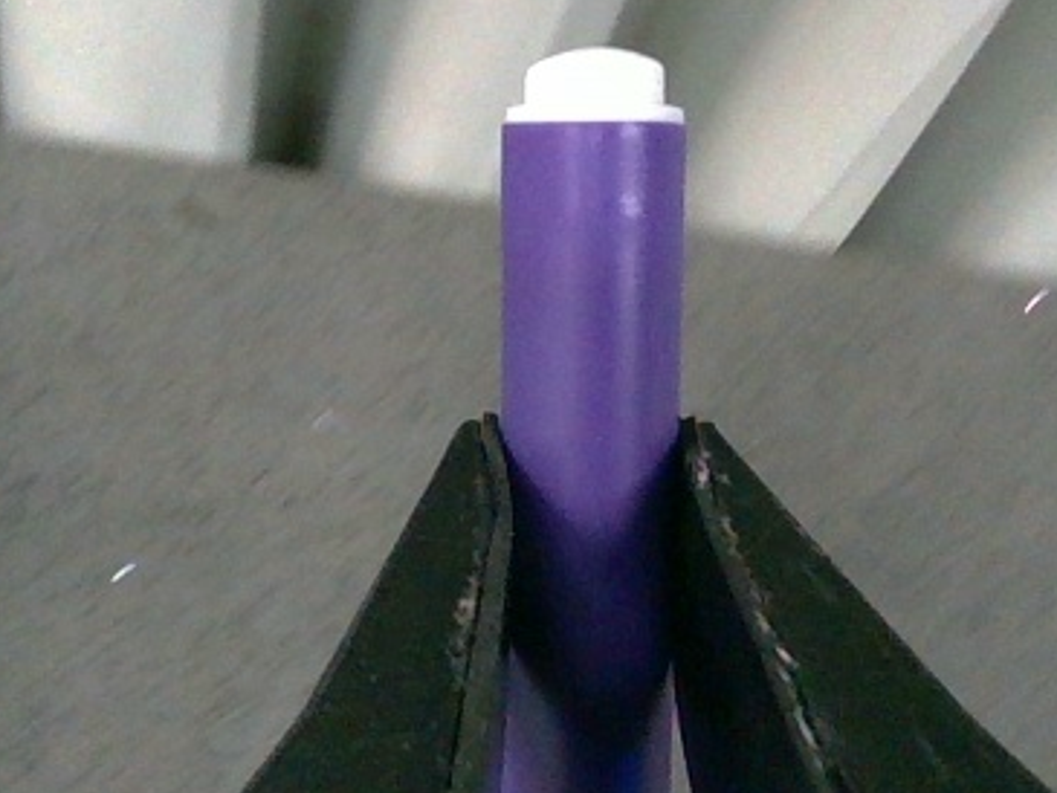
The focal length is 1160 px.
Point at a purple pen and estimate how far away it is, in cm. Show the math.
Pixel: (592, 137)
Endpoints: (513, 475), (663, 478)
Apparent size = sqrt((663 - 513)^2 + (478 - 475)^2) = 150 px
Real size ≈ 1.2 cm
Depth = focal length * real size / apparent size = 1160 * 1.2 / 150 = 9.3 cm
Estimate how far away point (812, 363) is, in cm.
41.4
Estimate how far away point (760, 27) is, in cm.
39.5
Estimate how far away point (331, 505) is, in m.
0.322
